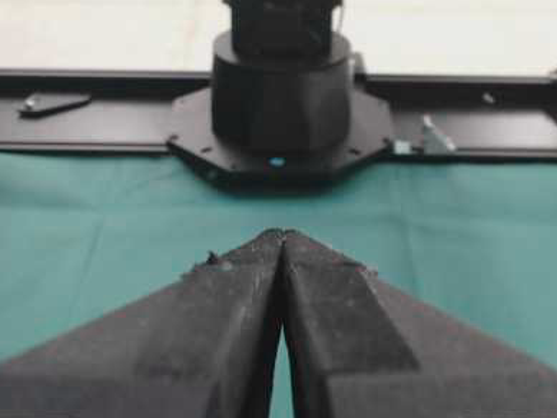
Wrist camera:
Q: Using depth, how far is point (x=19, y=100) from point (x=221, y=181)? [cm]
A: 22.7 centimeters
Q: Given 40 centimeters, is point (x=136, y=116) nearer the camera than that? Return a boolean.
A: false
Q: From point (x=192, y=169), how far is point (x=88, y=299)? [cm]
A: 16.6 centimeters
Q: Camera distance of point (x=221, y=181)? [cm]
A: 68.0 centimeters
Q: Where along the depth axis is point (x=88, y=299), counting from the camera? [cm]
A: 55.9 centimeters
